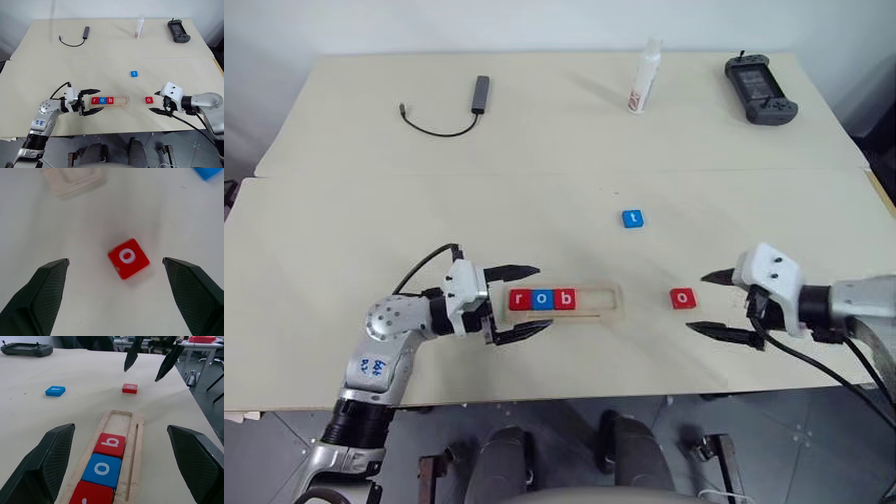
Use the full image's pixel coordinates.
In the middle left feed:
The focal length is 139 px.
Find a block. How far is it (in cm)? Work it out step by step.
Position in the image: (128, 258)
Edge pixels: (119, 244), (136, 272)
Apparent size = √((136 − 119)² + (272 − 244)²) = 33 px
Real size ≈ 3.3 cm
Depth = focal length × real size ÷ apparent size = 139 × 3.3 ÷ 33 = 13.9 cm
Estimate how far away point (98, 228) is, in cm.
16.5
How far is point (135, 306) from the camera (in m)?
0.15
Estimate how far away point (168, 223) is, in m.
0.17
